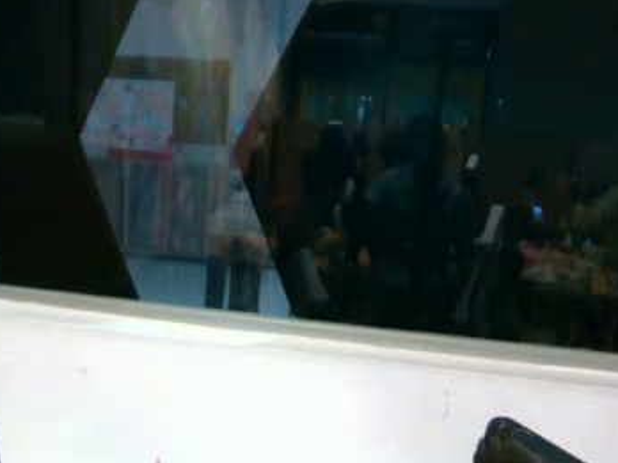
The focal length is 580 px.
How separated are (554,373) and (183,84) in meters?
0.555

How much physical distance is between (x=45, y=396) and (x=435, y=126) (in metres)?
0.609

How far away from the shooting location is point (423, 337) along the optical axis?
0.721 metres

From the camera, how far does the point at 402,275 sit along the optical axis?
712 mm

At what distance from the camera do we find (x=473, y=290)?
2.329 ft

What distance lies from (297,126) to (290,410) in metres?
0.352

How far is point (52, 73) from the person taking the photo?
27.49 inches

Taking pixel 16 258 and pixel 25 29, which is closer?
pixel 25 29

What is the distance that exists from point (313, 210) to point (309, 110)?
4.62 inches

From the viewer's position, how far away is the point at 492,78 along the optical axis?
2.192 feet

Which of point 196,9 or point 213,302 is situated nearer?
point 196,9

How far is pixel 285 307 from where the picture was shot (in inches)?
28.66

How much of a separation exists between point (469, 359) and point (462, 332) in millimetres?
32

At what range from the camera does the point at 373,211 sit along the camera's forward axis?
70.1 cm

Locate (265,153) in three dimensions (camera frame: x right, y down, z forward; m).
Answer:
(-0.054, -0.094, 0.697)

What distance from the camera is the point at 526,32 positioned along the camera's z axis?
25.93 inches

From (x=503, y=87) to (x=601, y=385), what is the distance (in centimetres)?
36.0

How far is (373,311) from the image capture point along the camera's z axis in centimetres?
72.2

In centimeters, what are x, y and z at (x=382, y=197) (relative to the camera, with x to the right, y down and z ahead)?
(8.4, -3.9, 69.8)

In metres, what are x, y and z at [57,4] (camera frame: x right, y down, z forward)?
(-0.311, -0.282, 0.683)
